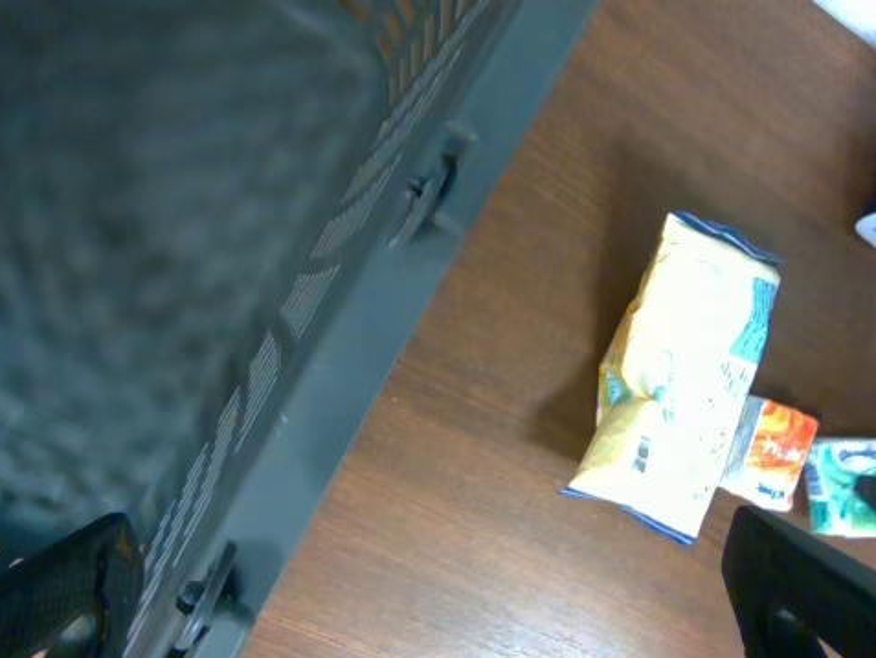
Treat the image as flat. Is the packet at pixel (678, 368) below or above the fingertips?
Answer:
Above
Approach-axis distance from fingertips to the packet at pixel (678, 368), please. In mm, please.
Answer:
Approx. 293 millimeters
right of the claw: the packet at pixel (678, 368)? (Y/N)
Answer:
Y
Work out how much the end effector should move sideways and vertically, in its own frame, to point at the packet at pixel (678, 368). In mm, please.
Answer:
170 millimeters right, 134 millimeters down
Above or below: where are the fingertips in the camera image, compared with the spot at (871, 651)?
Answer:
Above
